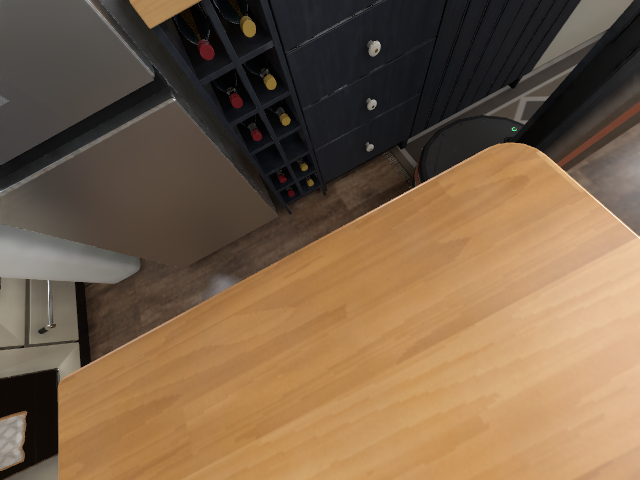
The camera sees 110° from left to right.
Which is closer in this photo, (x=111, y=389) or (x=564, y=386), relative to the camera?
(x=564, y=386)

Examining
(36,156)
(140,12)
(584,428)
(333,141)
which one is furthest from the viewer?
(333,141)

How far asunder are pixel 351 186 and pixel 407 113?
1.384 ft

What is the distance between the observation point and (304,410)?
15.3 centimetres

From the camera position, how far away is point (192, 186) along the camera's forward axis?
0.790 meters

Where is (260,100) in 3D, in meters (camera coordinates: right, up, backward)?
(-0.177, 0.415, -0.667)

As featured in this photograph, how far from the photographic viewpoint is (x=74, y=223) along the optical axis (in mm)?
705

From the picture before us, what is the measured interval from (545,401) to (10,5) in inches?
31.17

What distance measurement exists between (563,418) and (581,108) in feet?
2.526

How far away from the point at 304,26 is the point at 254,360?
0.710 metres

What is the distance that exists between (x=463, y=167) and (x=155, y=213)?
0.957 metres

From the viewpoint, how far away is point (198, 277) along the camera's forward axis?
1.241 metres

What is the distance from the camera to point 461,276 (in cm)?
16.1

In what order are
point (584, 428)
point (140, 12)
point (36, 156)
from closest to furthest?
point (584, 428) → point (140, 12) → point (36, 156)

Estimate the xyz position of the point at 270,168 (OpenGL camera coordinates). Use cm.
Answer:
(-20.1, 29.0, -91.1)

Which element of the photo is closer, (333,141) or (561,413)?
(561,413)

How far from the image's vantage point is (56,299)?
1.164 metres

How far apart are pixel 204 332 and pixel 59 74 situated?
61.3 centimetres

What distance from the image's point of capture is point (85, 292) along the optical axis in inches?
52.91

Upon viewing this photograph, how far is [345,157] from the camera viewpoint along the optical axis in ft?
3.431

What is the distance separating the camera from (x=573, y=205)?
16.2 cm

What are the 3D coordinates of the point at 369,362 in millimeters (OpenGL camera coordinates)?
(34, -84, -155)

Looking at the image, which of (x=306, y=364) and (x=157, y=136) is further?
(x=157, y=136)
